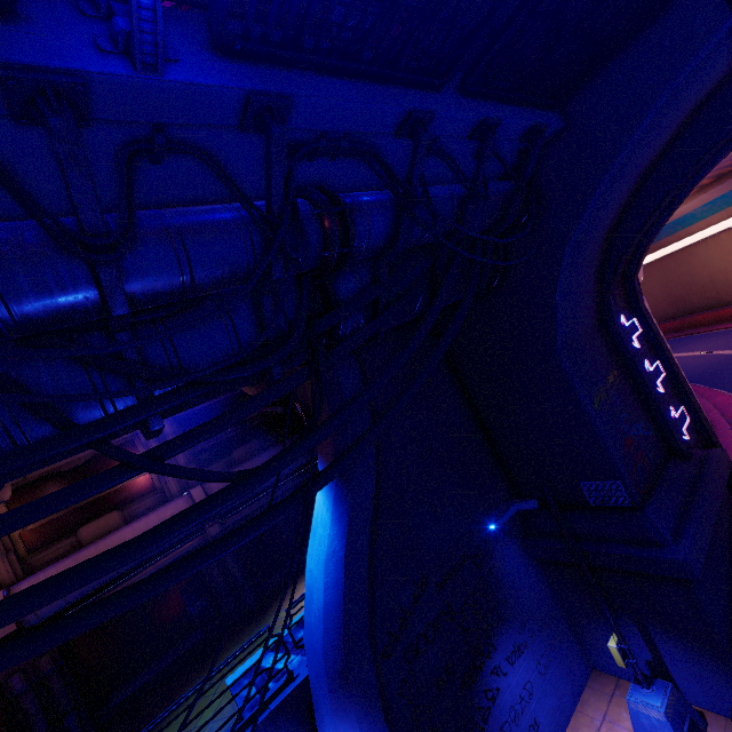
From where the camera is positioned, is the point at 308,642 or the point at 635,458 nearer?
the point at 308,642

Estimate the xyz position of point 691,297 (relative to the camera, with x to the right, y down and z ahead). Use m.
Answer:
(31.56, -6.60, 35.50)

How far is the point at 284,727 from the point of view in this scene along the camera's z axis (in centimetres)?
725

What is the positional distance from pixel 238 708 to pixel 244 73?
1078 cm

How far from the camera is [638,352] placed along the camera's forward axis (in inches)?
398

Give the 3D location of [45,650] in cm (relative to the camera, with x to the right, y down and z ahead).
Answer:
(-238, 211, 272)

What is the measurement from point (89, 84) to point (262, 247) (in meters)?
1.76

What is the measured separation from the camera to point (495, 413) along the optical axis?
32.4 ft

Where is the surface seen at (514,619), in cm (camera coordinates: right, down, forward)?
(363, 621, 898)

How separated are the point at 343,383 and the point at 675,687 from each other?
9536 millimetres

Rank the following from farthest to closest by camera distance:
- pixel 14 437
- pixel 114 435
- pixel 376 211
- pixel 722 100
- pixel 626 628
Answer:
pixel 626 628, pixel 722 100, pixel 376 211, pixel 114 435, pixel 14 437

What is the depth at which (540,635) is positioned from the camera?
9.25m

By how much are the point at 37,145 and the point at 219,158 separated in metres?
1.37

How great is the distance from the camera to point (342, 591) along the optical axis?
678 centimetres

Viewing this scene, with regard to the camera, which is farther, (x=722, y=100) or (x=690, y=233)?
(x=690, y=233)

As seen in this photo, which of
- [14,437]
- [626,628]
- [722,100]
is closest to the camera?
[14,437]

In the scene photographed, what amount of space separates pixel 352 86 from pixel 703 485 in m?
10.9

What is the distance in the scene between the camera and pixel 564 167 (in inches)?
267

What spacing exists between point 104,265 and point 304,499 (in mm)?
2866

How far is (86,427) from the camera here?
3.22 metres

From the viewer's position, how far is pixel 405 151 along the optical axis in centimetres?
497

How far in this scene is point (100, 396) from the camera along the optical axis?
240 centimetres
